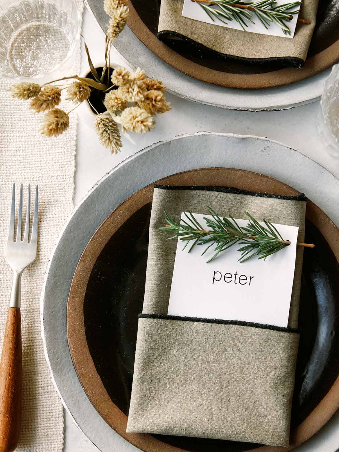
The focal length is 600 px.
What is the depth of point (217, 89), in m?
0.542
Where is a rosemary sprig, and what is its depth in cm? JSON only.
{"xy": [228, 236], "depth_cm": 50.0}
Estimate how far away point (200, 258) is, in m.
0.510
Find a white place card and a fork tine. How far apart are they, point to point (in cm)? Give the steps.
White place card: pixel (234, 282), depth ≈ 50.9 cm
Fork tine: pixel (12, 215), depth ≈ 55.6 cm
Difference across the image ≈ 20.7 cm
Depth difference = 55.6 - 50.9 = 4.7 cm
Straight-line distance = √(difference across the image² + depth difference²) = √(20.7² + 4.7²) = 21.2 cm
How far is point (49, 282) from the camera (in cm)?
51.8
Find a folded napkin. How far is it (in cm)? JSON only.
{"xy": [213, 350], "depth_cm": 49.9}
